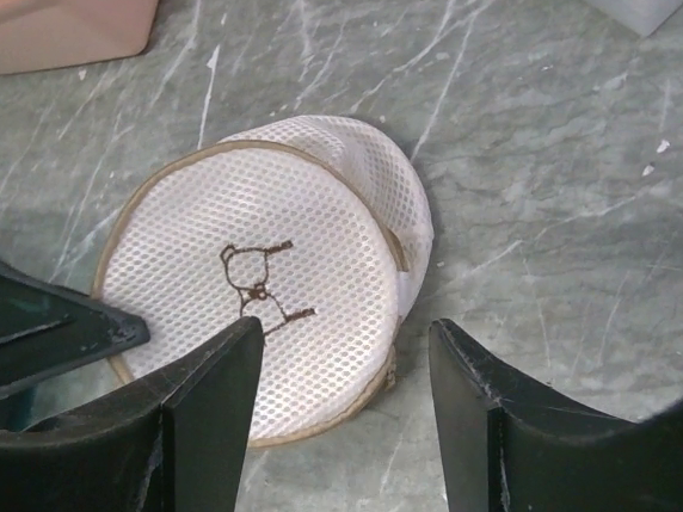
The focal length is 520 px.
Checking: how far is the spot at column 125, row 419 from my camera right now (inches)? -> 3.0
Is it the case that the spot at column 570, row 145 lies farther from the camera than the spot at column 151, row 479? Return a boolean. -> true
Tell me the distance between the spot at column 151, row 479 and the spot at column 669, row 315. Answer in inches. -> 9.6
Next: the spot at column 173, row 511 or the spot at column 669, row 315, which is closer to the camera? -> spot at column 173, row 511
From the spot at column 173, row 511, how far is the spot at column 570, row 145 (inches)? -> 10.5
